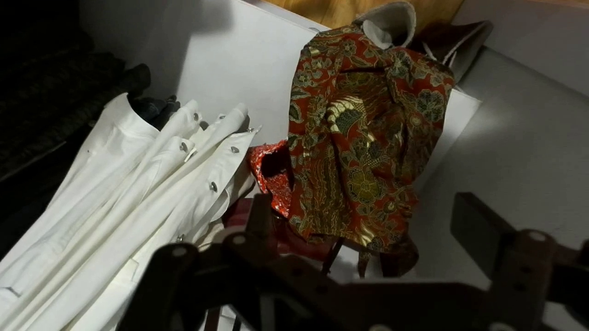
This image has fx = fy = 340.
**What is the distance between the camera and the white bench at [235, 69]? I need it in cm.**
About 84.5 cm from the camera.

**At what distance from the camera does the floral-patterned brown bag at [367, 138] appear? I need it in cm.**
Roughly 65.1 cm.

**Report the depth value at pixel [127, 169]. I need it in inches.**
Around 22.2 in.

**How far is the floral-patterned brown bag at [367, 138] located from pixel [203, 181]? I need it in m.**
It comes to 0.317 m.

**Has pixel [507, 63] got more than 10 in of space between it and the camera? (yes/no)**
yes

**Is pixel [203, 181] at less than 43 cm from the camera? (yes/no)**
no

